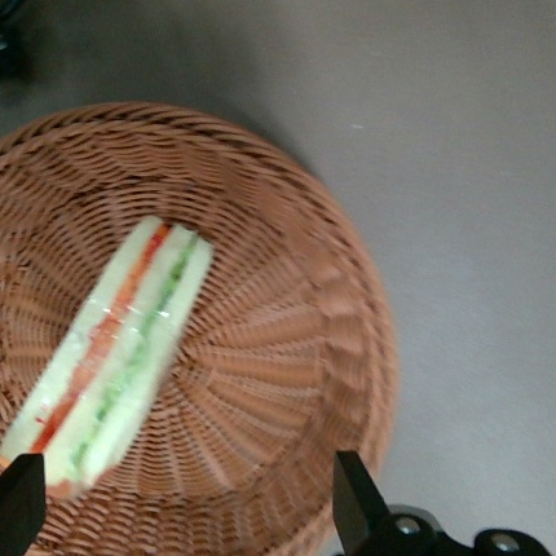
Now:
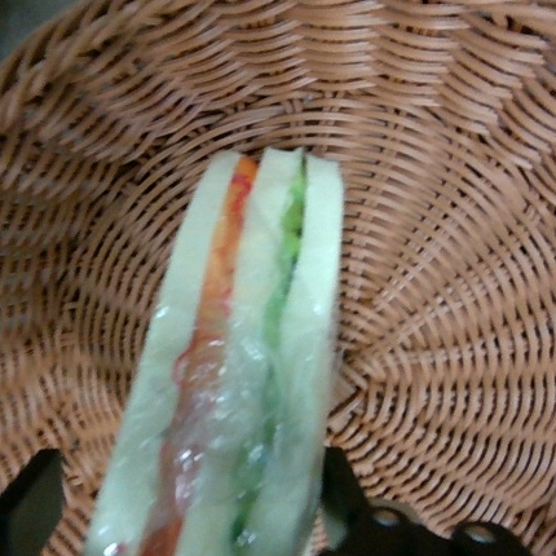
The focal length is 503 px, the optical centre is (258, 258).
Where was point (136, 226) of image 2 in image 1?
[75, 231]
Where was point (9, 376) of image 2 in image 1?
out of view
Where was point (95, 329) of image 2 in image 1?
[34, 286]
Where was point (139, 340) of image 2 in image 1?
[59, 301]
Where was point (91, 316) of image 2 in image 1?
[34, 278]
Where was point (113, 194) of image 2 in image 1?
[66, 208]
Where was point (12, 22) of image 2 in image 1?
[33, 89]
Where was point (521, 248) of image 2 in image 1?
[289, 302]
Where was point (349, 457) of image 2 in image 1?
[167, 401]
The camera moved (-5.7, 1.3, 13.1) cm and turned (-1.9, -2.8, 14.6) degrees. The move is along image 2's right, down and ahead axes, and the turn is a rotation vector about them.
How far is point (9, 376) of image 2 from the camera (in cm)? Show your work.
Same point in image 1: out of view, so can't triangulate
Depth ≈ 19.8 cm
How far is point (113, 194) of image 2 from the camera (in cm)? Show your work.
Same point in image 1: (66, 208)
Lens distortion: small
Without the rotation = (66, 208) rotated by (1.9, 2.8, -14.6) degrees = (85, 239)
Disparity in y = 239 - 194 = 45 px
Pixels from centre = 239 - 258 = -19 px
Depth = (focal length · move down - pixels from centre · move ahead) / disparity = (503 · 1.3 - (-19) · 13.1) / 45 = (653.9 - (-248.9)) / 45 = 902.8 / 45 = 20.1 cm
